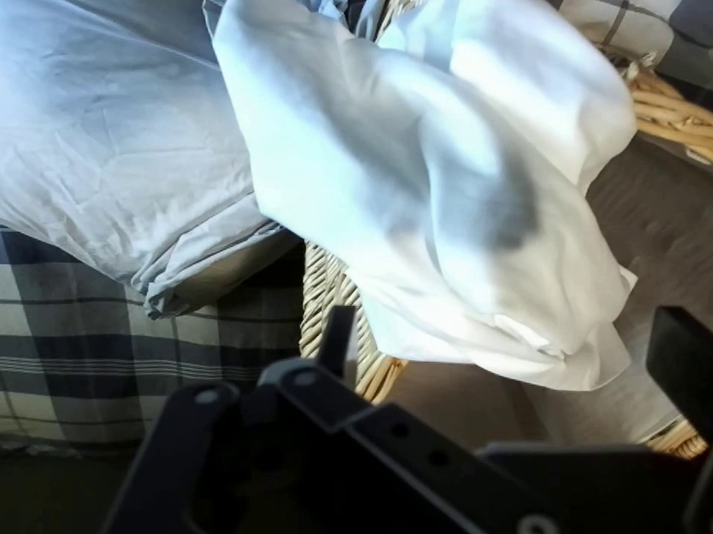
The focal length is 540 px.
Prompt: Guess how far the spot at (229,333) is from the lens. Report lengths in inches.
Response: 40.0

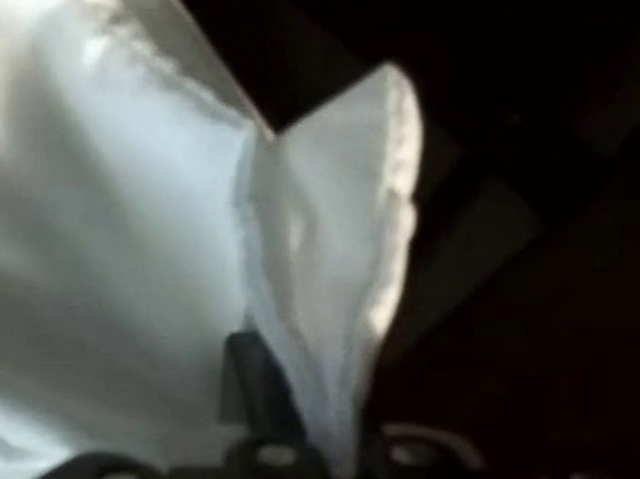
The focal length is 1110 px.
Prompt: Guess how far the spot at (96,103) is from the lens. Report lengths in inches.
Response: 7.5

